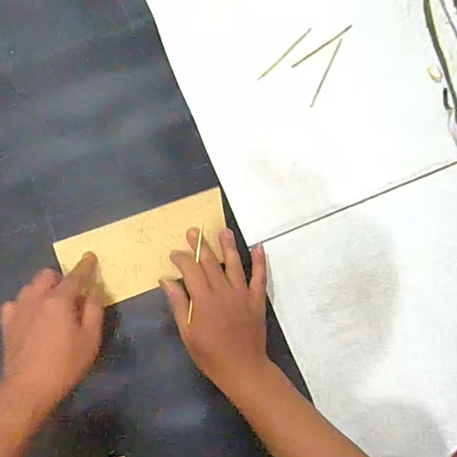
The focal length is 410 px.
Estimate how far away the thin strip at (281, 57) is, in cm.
52.0
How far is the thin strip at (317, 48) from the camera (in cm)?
52.7
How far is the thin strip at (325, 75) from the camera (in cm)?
52.6
